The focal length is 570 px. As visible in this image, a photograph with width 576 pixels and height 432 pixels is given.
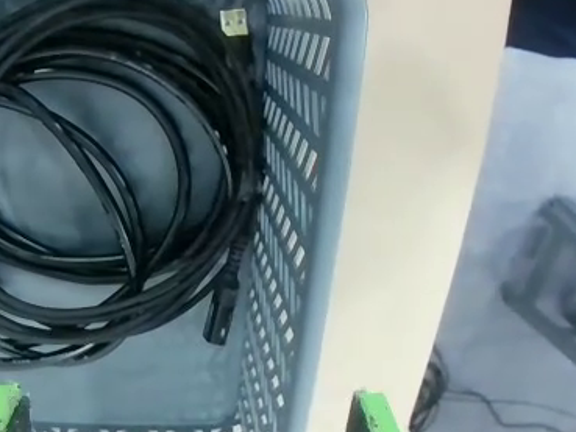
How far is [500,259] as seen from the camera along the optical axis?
138.4 cm

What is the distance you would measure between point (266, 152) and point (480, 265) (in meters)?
1.229

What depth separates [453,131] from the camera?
30.6 cm

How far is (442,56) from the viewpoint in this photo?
288 mm

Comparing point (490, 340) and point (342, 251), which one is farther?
point (490, 340)

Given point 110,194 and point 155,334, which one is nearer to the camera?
point 110,194

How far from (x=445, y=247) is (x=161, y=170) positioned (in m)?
0.172

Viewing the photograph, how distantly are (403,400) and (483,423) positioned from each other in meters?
1.450

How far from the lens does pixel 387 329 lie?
13.88 inches

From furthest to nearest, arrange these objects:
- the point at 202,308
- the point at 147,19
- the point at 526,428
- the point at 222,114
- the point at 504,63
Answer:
the point at 526,428
the point at 504,63
the point at 202,308
the point at 222,114
the point at 147,19

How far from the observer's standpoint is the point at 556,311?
148.1 centimetres

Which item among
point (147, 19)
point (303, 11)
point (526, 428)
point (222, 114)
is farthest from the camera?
point (526, 428)

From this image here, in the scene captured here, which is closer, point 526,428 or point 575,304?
point 575,304

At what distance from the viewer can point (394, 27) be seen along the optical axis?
27.9 centimetres

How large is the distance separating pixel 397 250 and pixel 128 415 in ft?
0.663

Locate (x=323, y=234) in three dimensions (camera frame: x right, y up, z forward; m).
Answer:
(0.012, -0.006, 0.182)

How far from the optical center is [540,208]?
1.339 metres

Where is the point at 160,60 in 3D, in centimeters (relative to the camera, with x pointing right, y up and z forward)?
(-6.0, 7.5, 26.0)

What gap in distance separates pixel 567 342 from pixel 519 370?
353mm

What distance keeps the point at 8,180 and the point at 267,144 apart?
138 mm

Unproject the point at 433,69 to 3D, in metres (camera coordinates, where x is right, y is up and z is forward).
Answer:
(0.078, 0.078, 0.290)

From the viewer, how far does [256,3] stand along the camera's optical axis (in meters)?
0.261

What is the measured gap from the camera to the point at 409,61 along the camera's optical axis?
287mm
